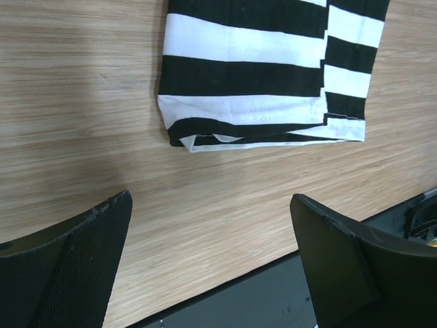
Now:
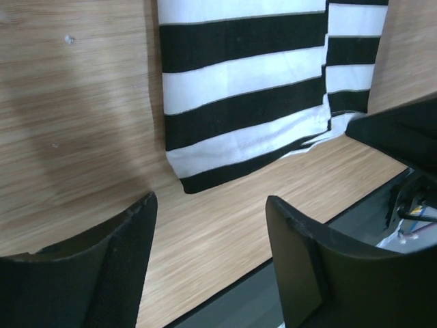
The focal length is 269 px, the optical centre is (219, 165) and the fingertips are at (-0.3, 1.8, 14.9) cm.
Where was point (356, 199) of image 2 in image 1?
[372, 213]
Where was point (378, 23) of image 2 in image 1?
[375, 36]
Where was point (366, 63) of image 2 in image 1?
[363, 72]
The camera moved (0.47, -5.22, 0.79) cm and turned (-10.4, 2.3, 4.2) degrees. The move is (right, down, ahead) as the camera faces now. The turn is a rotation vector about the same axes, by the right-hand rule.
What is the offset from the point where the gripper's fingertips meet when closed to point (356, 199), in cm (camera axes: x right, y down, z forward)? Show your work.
Match in image 1: (372, 213)
Lens distortion: small
Corrected for the turn = (372, 213) rotated by (10.4, -2.3, -4.2) degrees = (358, 153)
Shift in y = 153 - 199 = -46 px
Pixels from centre = 153 - 165 = -12 px
Depth = (focal length * move down - pixels from centre * move ahead) / shift = (269 * (-5.22) - (-12) * 0.79) / (-46) = (-1404.18 - (-9.48)) / (-46) = -1394.7 / (-46) = 30.3 cm
Right of the camera ≈ 15.7 cm
Down from the camera ≈ 3.9 cm
Offset = (right, down, depth) - fingertips = (15.7, 3.9, 30.3) - (-0.3, 1.8, 14.9) = (16.0, 2.1, 15.4) cm
Between the fingers? no
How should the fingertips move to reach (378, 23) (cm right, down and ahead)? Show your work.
Match in image 1: (375, 36)
Lens distortion: small
Corrected for the turn = (375, 36) rotated by (10.4, -2.3, -4.2) degrees = (365, -39)
Shift in y = -39 - 23 = -62 px
Pixels from centre = -39 - 165 = -204 px
Depth = (focal length * move down - pixels from centre * move ahead) / shift = (269 * (-5.22) - (-204) * 0.79) / (-62) = (-1404.18 - (-161.16)) / (-62) = -1243.02 / (-62) = 20.0 cm
Right of the camera ≈ 12.0 cm
Down from the camera ≈ -10.7 cm
Offset = (right, down, depth) - fingertips = (12.0, -10.7, 20.0) - (-0.3, 1.8, 14.9) = (12.3, -12.5, 5.1) cm
Between the fingers? no
